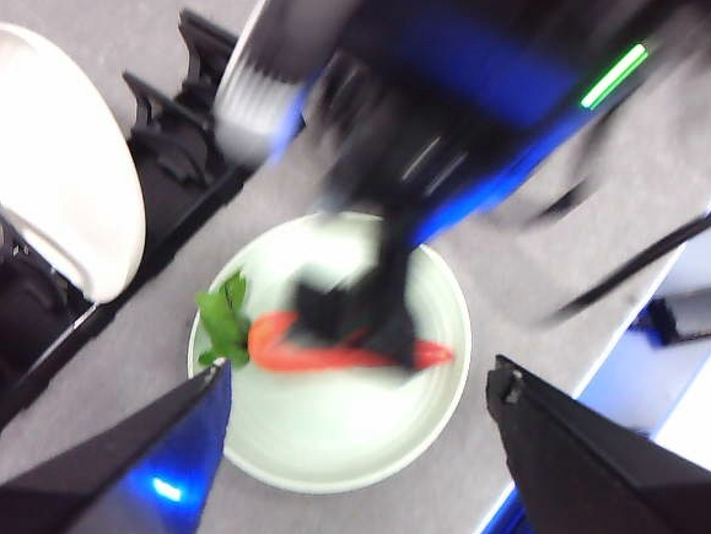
- Out of pixel (684, 79) and the plate near (328, 446), which is closer in?
= plate near (328, 446)
- How far into the scene is pixel (672, 16), counting from the camera in cm? Just the number.
= 13.7
- How far does pixel (82, 420) lie from the point of view of this shot in cm? Just the number.
= 42.0
- How much farther from the viewer is pixel (152, 112) than pixel (581, 514) in cm? Just the number.
= 39.5
